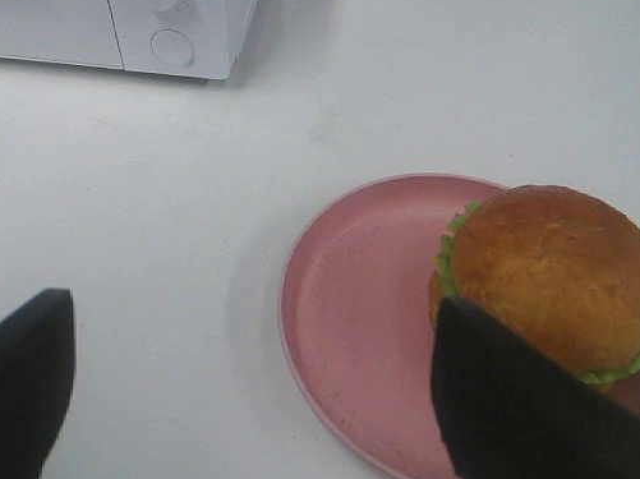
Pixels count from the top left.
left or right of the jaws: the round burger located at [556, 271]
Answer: Hmm, right.
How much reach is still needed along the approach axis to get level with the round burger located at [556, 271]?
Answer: 0.159m in the pointing direction.
